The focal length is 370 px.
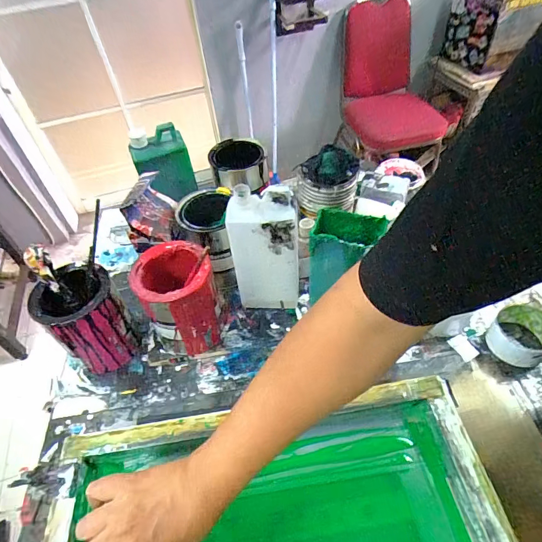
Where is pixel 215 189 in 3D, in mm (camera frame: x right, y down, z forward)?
(-93, -136, 625)

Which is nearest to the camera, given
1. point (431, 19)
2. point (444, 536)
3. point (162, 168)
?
point (444, 536)

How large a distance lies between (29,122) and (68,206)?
0.456 meters

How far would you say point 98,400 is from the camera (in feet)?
1.838

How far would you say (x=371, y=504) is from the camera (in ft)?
1.470

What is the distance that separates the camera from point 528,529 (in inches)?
27.81

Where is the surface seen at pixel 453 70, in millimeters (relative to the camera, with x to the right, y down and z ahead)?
(892, -984, 1831)

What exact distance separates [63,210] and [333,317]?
215.3cm

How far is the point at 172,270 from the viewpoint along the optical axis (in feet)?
1.730

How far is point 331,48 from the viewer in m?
2.099

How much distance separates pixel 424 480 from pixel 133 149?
634mm

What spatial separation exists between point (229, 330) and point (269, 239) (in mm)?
183

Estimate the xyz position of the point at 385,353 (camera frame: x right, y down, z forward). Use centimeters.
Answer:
(9.9, 7.1, 32.3)

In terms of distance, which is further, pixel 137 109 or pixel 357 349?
pixel 137 109

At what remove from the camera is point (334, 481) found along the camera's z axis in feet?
1.524

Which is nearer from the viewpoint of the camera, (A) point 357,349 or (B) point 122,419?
(A) point 357,349

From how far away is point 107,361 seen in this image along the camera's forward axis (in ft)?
1.864

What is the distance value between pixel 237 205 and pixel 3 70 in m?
1.765

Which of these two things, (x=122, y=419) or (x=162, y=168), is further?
(x=162, y=168)

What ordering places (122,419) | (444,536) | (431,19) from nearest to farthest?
(444,536) < (122,419) < (431,19)

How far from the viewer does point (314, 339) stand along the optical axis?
1.071ft

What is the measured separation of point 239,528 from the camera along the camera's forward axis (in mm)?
433

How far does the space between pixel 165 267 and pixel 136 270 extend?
0.128 ft
